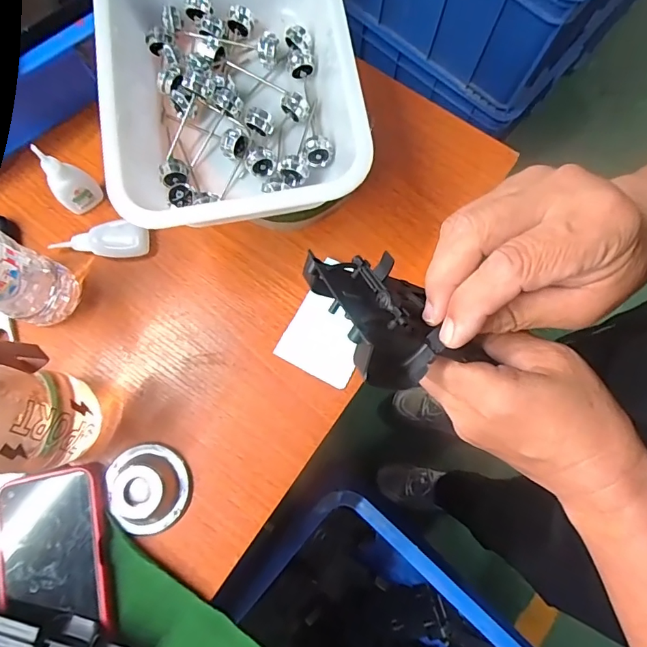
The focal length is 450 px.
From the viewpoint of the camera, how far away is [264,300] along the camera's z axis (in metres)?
0.419

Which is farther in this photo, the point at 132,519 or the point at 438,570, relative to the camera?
the point at 438,570

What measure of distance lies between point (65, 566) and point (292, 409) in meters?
0.213

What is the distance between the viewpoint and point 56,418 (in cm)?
31.9

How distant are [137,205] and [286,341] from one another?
0.168 meters

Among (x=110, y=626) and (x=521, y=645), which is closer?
(x=110, y=626)

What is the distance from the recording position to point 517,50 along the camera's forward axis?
84.7cm

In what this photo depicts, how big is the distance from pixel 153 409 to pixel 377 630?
0.596m

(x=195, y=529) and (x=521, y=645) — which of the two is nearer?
(x=195, y=529)

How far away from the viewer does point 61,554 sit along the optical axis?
356 mm

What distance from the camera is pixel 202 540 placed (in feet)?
1.229

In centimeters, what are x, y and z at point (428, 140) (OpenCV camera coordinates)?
(10.4, -18.2, 45.0)

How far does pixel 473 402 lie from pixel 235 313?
10.08 inches

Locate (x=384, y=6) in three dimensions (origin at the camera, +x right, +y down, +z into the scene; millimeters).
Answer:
(130, -675, 963)

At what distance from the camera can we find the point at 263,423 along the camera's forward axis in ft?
1.294

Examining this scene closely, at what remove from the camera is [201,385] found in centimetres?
40.2

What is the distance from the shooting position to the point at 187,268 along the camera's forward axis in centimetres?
42.4

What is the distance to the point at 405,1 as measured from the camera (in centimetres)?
92.2

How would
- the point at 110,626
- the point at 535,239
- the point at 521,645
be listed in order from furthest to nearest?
1. the point at 521,645
2. the point at 110,626
3. the point at 535,239

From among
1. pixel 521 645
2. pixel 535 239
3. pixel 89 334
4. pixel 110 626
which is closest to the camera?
pixel 535 239

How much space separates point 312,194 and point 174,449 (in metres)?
0.245

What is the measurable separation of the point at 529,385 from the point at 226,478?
27.1cm

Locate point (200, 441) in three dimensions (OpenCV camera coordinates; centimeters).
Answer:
(-10.7, 10.2, 39.2)
